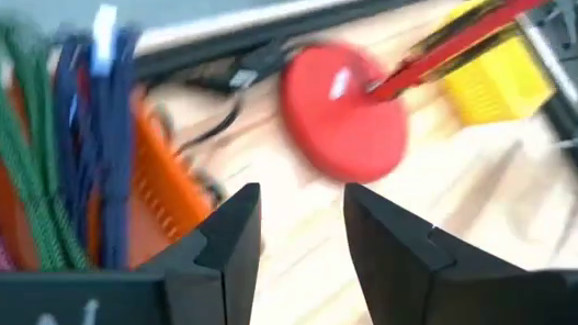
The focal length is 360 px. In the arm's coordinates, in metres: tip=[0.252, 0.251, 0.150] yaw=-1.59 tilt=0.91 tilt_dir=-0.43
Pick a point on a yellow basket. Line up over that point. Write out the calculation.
Yellow basket: at (497, 88)
Going straight down, the gripper lands at: (180, 262)
Error right in the image ≈ 0.326 m
Error up in the image ≈ 0.203 m
Image right, in the arm's axes = (cos(yaw), sin(yaw)) = (cos(-1.59), sin(-1.59)) = (-0.019, -1.000)
Image up, in the arm's axes = (-sin(yaw), cos(yaw)) = (1.000, -0.019)
Move = error right × image right + error up × image up = 0.326 × (-0.019, -1.000) + 0.203 × (1.000, -0.019) = (0.197, -0.330) m
Goal = tip + move = (0.252, 0.251) + (0.197, -0.330) = (0.449, -0.079) m
Length of the move = √(0.197² + (-0.330)²) = 0.384 m
Already lined up (within 0.02 m)? 0.384 ≥ 0.02, so no
